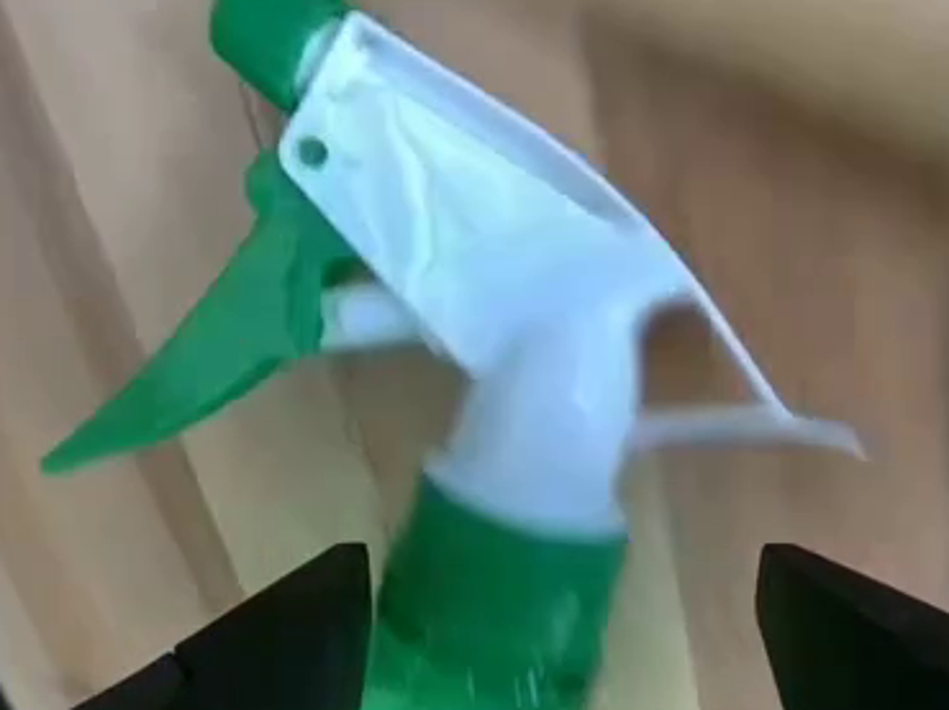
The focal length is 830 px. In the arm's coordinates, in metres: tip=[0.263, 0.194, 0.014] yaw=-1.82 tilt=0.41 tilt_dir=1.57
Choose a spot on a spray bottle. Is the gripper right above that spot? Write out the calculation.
Spray bottle: pixel (486, 585)
Going straight down, the gripper lands at: (581, 572)
Gap right in the image ≈ -0.010 m
Gap up in the image ≈ -0.001 m
Image right, in the arm's axes = (cos(yaw), sin(yaw)) = (cos(-1.82), sin(-1.82)) = (-0.247, -0.969)
Image up, in the arm's axes = (-sin(yaw), cos(yaw)) = (0.969, -0.247)
Move = gap right · image right + gap up · image up = -0.010 · (-0.247, -0.969) + (-0.001) · (0.969, -0.247) = (0.002, 0.010) m
Target = tip + move = (0.263, 0.194) + (0.002, 0.010) = (0.265, 0.204) m
Length of the move = √(0.002² + 0.010²) = 0.010 m
Lined up (within 0.02 m)? 0.010 < 0.02, so yes
